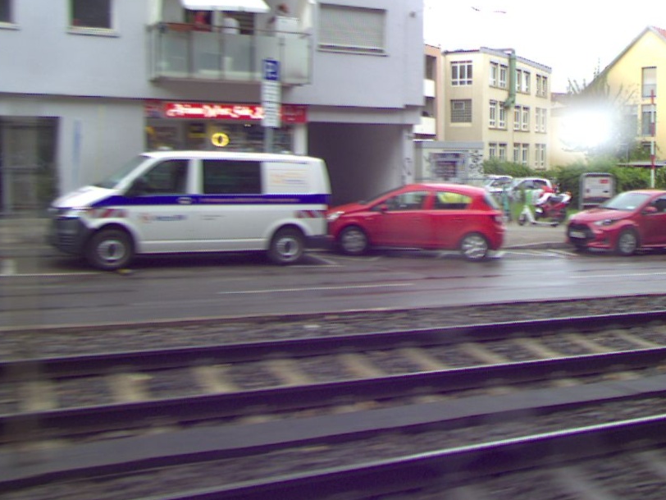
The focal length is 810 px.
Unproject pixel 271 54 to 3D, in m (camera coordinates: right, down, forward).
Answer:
(-1.24, -3.92, 16.90)

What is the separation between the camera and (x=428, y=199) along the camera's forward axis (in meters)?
16.4

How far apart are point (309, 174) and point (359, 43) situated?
26.5 feet

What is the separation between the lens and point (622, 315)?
29.5 ft

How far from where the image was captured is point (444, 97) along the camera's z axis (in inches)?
2513

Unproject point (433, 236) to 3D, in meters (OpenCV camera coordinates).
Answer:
(2.07, -0.26, 16.41)

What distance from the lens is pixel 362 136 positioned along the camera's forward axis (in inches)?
1000

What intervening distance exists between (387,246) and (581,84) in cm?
4620

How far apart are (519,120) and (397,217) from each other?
5644 cm

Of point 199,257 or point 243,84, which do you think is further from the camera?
point 243,84

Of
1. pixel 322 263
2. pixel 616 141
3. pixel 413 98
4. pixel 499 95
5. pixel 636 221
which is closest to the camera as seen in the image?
pixel 322 263

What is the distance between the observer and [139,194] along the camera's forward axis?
1388 centimetres

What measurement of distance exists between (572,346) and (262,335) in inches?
123

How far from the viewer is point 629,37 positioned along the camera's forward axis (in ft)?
192

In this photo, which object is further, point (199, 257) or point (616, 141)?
point (616, 141)

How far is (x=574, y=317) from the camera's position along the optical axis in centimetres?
871

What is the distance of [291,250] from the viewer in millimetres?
14954

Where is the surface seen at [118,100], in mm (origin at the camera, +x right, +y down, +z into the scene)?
(-5041, -3438, 19889)

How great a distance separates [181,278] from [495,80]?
5472 centimetres

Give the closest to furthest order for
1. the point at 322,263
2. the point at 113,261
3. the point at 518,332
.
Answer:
the point at 518,332 < the point at 113,261 < the point at 322,263

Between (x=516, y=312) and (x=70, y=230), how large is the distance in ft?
25.1

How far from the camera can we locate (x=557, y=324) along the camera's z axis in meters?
8.52

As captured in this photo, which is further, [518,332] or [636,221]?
[636,221]
